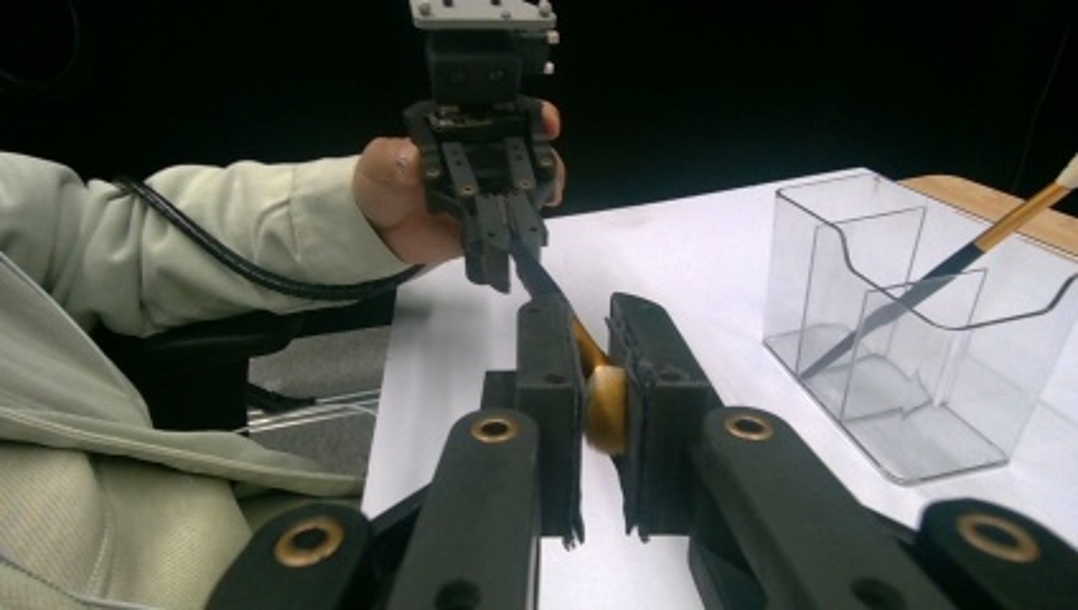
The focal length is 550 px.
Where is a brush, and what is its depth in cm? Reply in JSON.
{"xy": [1064, 184], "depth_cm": 21.5}
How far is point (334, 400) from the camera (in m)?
1.438
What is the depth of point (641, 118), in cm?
104.9
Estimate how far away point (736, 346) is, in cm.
35.5
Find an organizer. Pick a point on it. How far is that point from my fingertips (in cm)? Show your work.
Where the fingertips would meet: at (581, 337), depth ≈ 11.2 cm
Organizer: at (929, 387), depth ≈ 22.3 cm
Ahead = object depth - fingertip depth = 22.3 - 11.2 = 11.1 cm
Right of the fingertips ≈ 15.0 cm
Down from the fingertips ≈ 2.7 cm
Straight-line distance = sqrt(ahead^2 + right^2 + down^2) = sqrt(11.1^2 + 15.0^2 + 2.7^2) = 18.9 cm
